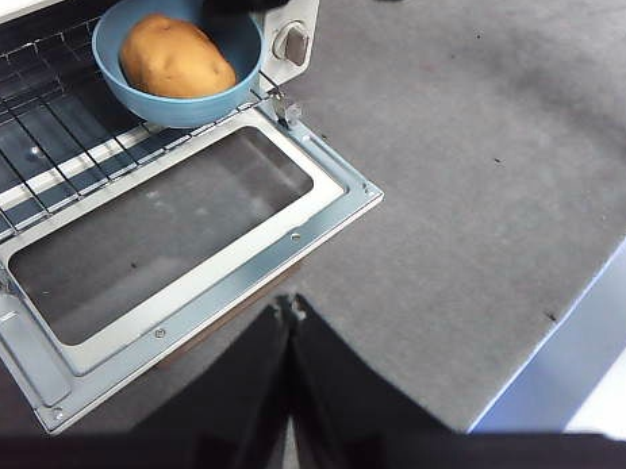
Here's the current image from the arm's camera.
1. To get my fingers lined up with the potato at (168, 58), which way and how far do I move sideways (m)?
0.086m left.
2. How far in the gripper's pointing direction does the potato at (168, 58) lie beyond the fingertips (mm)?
333mm.
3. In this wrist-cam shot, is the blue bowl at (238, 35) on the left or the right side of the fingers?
Left.
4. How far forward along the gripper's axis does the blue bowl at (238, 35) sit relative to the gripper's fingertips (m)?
0.386m.
